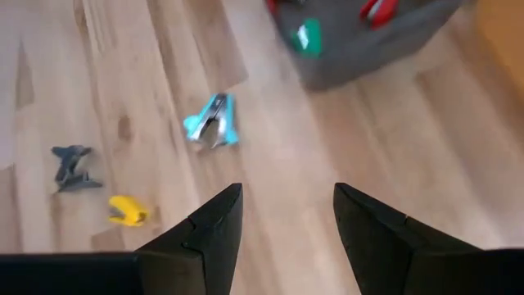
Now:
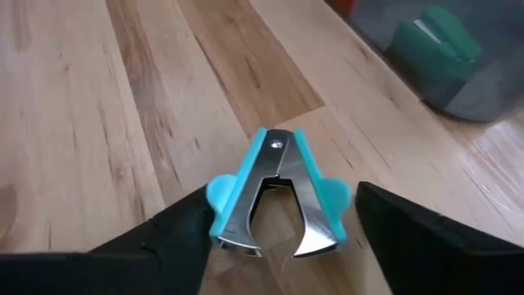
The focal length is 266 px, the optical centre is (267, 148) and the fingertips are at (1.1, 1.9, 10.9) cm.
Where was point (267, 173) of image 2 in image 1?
[210, 116]
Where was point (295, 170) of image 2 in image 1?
[220, 115]
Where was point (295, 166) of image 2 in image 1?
[222, 113]
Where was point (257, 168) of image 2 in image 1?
[207, 113]
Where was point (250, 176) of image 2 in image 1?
[203, 116]
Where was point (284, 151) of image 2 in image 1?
[219, 105]
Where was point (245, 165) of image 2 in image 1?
[202, 112]
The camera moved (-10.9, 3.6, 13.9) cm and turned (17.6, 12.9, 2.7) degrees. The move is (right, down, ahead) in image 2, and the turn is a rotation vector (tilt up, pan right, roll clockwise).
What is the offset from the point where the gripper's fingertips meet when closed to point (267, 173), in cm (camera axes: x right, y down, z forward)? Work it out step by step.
Match in image 1: (210, 116)
Lens distortion: small
With the camera's turn undone = (210, 116) rotated by (-17.6, -12.9, -2.7) degrees = (142, 204)
Shift in x = 142 - 267 = -125 px
Pixels from centre = 142 - 267 = -125 px
Depth = (focal length * move right - pixels from centre * move ahead) / shift = (266 * (-10.9) - (-125) * 13.9) / (-125) = (-2899.4 - (-1737.5)) / (-125) = -1161.9 / (-125) = 9.3 cm
Right of the camera = (x - centre x) * depth / focal length = (267 - 267) * 9.3 / 266 = 0.0 cm
Down from the camera = (y - centre y) * depth / focal length = (173 - 148) * 9.3 / 266 = 0.9 cm
From the fingertips = (right, down, depth) - fingertips = (0.0, 0.9, 9.3) - (1.1, 1.9, 10.9) = (-1.1, -1.0, -1.6) cm
Is that point where the fingertips would close? maybe
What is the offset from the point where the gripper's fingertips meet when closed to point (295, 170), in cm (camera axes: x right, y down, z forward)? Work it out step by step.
Match in image 1: (220, 115)
Lens distortion: small
With the camera's turn undone = (220, 115) rotated by (-17.6, -12.9, -2.7) degrees = (154, 202)
Shift in x = 154 - 295 = -141 px
Pixels from centre = 154 - 267 = -113 px
Depth = (focal length * move right - pixels from centre * move ahead) / shift = (266 * (-10.9) - (-113) * 13.9) / (-141) = (-2899.4 - (-1570.7)) / (-141) = -1328.7 / (-141) = 9.4 cm
Right of the camera = (x - centre x) * depth / focal length = (295 - 267) * 9.4 / 266 = 1.0 cm
Down from the camera = (y - centre y) * depth / focal length = (170 - 148) * 9.4 / 266 = 0.8 cm
From the fingertips = (right, down, depth) - fingertips = (1.0, 0.8, 9.4) - (1.1, 1.9, 10.9) = (-0.1, -1.1, -1.5) cm
Is that point where the fingertips would close? maybe
